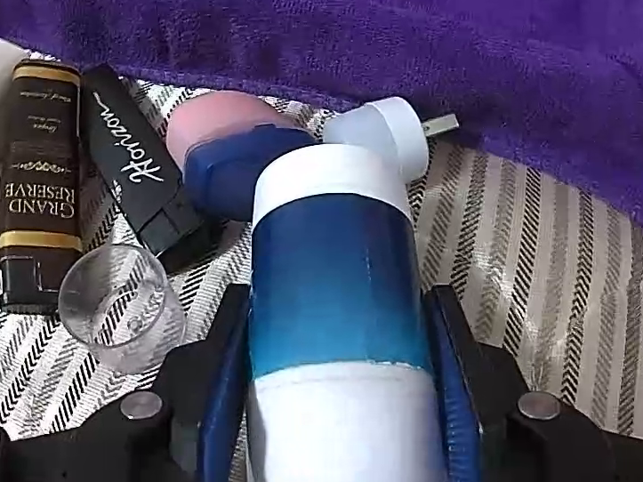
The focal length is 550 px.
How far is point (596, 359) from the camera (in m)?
0.115
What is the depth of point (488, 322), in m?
0.124
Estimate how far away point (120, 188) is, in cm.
13.7
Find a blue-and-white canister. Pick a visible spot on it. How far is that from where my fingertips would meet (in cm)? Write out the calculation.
Where the fingertips would meet: pixel (344, 314), depth: about 12.9 cm
Blue-and-white canister: pixel (345, 436), depth: about 7.7 cm
Forward = object depth - fingertip depth = 7.7 - 12.9 = -5.2 cm
Right of the fingertips: about 0.0 cm
Down from the fingertips: about 0.6 cm
Distance = sqrt(forward^2 + right^2 + down^2) = sqrt((-5.2)^2 + 0.0^2 + 0.6^2) = 5.2 cm
